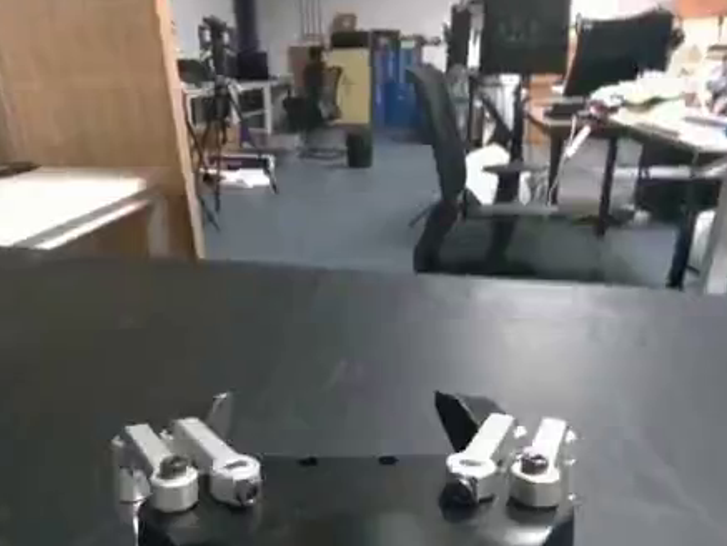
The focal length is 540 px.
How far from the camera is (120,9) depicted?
138.1 cm

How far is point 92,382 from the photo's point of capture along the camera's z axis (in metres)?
0.413

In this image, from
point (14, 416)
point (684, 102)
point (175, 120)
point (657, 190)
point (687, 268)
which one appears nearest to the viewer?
point (14, 416)

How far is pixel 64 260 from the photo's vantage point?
2.231 feet

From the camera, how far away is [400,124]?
6953 mm

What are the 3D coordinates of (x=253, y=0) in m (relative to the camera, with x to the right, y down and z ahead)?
(-1.441, -3.545, 6.940)

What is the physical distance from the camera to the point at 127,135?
1515 millimetres

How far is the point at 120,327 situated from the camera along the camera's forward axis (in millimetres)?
504

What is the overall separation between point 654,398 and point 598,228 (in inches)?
123.72

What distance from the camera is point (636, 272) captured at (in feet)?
9.206

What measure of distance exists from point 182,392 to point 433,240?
136.4 centimetres

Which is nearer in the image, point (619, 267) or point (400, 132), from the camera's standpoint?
point (619, 267)

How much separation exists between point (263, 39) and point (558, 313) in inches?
291.21

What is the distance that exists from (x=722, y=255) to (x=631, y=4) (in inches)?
221.27

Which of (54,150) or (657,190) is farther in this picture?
(657,190)

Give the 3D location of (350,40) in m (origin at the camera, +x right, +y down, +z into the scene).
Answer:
(-0.179, -2.870, 6.721)

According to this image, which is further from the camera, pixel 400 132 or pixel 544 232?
pixel 400 132

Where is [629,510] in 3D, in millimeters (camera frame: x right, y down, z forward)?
(142, 128, 305)

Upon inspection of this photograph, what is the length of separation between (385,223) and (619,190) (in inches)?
63.98

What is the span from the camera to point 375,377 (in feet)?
1.396

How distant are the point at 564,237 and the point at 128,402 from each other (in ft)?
5.103

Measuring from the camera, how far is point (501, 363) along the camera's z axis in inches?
17.51

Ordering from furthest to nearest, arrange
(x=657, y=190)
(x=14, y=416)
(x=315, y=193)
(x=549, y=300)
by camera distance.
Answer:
(x=315, y=193) > (x=657, y=190) > (x=549, y=300) > (x=14, y=416)
